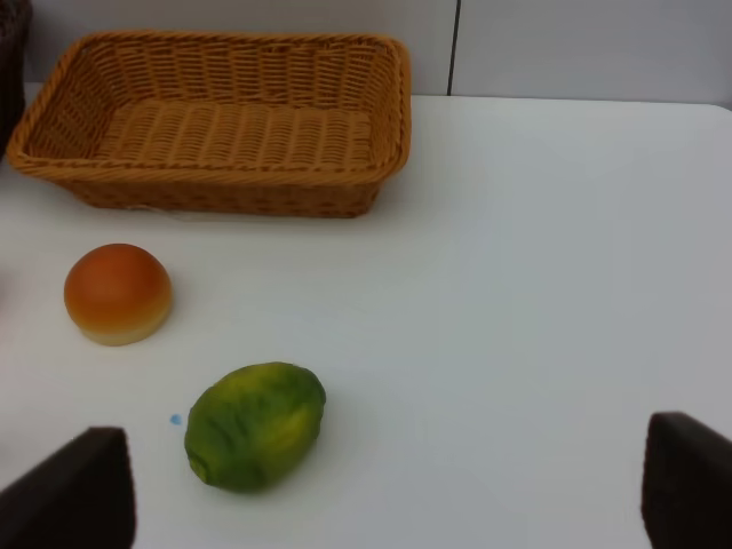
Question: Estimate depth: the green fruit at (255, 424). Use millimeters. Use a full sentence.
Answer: From the lens, the green fruit at (255, 424) is about 362 millimeters away.

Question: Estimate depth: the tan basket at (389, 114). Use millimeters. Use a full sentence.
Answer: From the lens, the tan basket at (389, 114) is about 583 millimeters away.

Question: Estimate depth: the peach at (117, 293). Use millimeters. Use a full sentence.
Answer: From the lens, the peach at (117, 293) is about 449 millimeters away.

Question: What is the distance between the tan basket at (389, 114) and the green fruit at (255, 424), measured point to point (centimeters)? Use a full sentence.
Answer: The segment joining the tan basket at (389, 114) and the green fruit at (255, 424) has a length of 32 centimeters.

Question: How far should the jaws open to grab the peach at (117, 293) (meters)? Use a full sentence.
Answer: Measured across, the peach at (117, 293) comes to 0.07 meters.

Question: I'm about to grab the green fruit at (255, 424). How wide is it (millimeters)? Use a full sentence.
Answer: The estimated width of the green fruit at (255, 424) is 71 millimeters.

